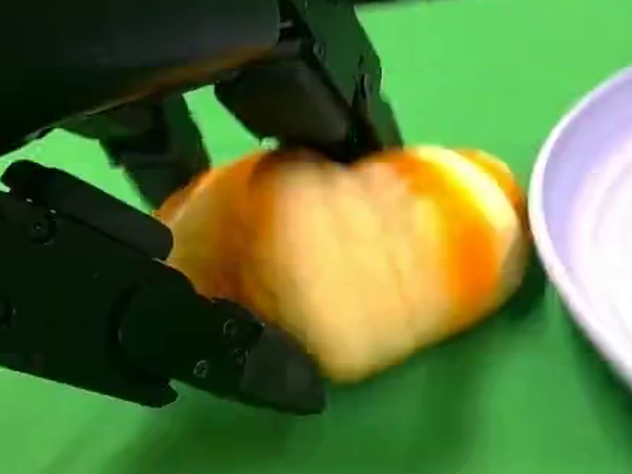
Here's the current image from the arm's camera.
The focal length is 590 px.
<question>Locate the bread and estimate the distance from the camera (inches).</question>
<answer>358,257, 5 inches</answer>
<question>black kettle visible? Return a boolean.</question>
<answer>false</answer>
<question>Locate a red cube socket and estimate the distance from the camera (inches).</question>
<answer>I don't see any red cube socket in this image.</answer>
